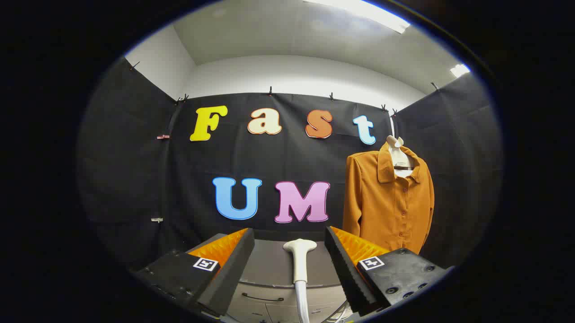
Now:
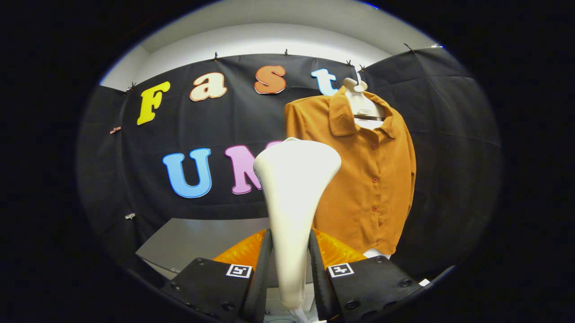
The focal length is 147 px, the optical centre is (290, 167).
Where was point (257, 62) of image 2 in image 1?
[307, 104]
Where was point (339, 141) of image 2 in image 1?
[382, 186]
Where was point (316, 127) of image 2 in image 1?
[368, 176]
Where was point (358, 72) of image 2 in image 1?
[391, 116]
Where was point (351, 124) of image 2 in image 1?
[391, 174]
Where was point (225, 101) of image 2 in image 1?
[280, 139]
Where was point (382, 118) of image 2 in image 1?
[412, 168]
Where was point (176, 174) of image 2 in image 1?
[224, 195]
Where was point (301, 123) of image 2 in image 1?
[359, 172]
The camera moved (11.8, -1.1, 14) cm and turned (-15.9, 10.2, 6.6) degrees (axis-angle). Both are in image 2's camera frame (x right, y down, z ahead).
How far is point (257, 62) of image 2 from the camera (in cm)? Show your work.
Match in image 1: (307, 104)
Lens distortion: too large to triangulate
Depth ~ 77.8 cm
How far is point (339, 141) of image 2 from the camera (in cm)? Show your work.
Match in image 1: (382, 186)
Lens distortion: too large to triangulate
Depth ~ 36.2 cm
